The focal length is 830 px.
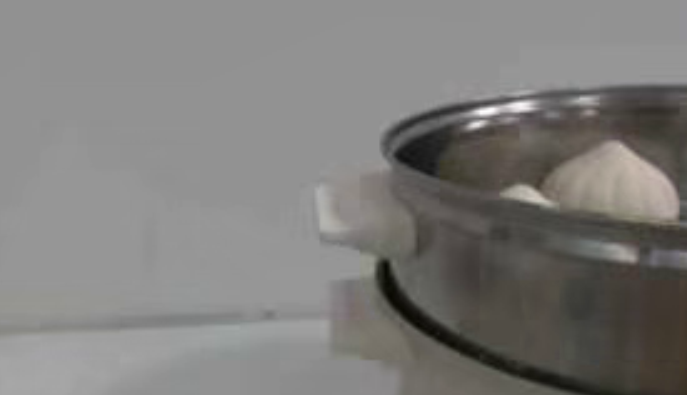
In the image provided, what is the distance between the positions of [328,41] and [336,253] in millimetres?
187

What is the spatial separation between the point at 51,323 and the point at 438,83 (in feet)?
1.352

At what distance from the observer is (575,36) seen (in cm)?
73.5

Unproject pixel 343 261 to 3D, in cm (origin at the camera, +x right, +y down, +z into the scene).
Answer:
(-0.3, 5.9, 76.0)

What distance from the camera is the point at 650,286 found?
12.44 inches

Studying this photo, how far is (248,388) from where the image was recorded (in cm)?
64.1

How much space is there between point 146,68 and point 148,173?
3.59 inches

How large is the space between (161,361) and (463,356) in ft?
1.272

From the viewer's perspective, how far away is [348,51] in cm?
71.5

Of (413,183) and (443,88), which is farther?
(443,88)

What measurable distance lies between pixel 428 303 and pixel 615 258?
9.7 centimetres

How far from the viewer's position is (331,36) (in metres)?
0.710

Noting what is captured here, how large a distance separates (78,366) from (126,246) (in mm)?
120

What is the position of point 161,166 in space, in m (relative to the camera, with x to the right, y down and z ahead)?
(-0.162, -0.028, 0.719)

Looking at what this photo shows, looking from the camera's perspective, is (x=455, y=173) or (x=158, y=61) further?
(x=158, y=61)

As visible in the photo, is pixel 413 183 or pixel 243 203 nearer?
pixel 413 183

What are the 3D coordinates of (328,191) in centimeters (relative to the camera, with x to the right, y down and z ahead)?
(-1.0, -0.3, 43.8)

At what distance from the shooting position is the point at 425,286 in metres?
0.392

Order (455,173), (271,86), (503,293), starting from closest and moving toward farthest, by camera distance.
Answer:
(503,293)
(455,173)
(271,86)

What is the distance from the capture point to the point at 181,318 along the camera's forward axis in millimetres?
756

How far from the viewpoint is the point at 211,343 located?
71.3 centimetres

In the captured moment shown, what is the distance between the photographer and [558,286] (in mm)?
333

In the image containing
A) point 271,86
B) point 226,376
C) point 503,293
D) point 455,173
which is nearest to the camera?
point 503,293
